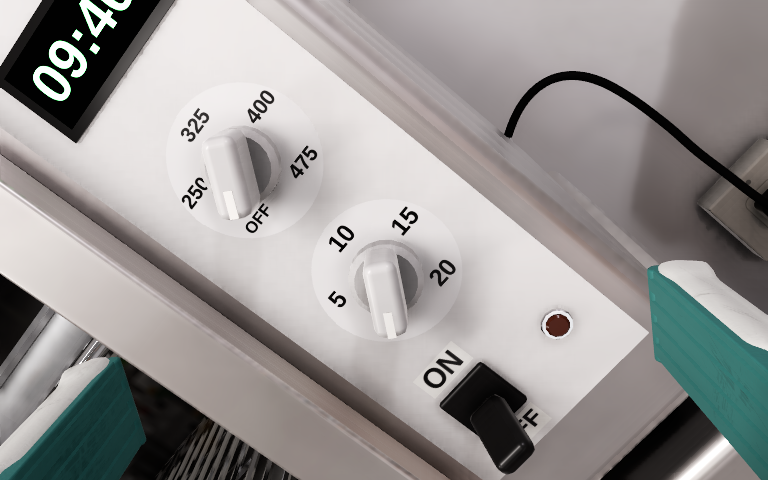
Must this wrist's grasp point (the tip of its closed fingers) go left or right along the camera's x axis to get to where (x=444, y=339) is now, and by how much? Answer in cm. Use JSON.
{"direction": "right", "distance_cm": 2.0}

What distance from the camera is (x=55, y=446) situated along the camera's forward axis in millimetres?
142

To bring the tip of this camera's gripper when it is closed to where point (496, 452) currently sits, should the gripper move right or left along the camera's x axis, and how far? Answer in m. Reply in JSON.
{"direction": "right", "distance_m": 0.035}

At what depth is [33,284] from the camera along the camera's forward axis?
0.705ft

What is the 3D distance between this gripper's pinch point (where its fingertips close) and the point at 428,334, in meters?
0.07

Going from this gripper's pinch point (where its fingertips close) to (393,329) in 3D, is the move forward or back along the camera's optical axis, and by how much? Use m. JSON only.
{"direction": "forward", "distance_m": 0.036}

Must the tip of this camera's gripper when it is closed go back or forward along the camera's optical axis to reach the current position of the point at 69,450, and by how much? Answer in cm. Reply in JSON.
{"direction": "back", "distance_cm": 2.2}

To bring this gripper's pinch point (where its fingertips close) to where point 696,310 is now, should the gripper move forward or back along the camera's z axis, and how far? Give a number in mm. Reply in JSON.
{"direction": "back", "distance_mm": 28}

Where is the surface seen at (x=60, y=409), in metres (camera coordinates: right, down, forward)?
(-0.069, 0.036, 0.151)

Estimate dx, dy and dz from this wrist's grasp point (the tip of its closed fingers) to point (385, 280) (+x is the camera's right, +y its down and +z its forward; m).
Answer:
(0.000, -0.019, 0.033)

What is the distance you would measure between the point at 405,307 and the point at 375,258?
0.061 ft

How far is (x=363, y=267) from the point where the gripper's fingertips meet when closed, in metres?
0.05

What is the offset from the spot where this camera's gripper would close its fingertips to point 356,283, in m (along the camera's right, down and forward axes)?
(-0.009, -0.017, 0.051)

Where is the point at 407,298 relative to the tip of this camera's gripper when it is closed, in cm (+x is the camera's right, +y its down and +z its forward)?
(0.7, -1.2, 5.2)

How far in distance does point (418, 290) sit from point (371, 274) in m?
0.03

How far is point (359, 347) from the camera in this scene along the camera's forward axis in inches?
9.38

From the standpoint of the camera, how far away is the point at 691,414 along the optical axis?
0.27m

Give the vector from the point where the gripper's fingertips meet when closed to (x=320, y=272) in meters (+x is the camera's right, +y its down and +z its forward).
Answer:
(-0.021, -0.020, 0.060)

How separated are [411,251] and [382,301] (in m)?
0.02

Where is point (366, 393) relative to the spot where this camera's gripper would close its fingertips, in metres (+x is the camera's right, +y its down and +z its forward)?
(-0.006, 0.023, 0.073)
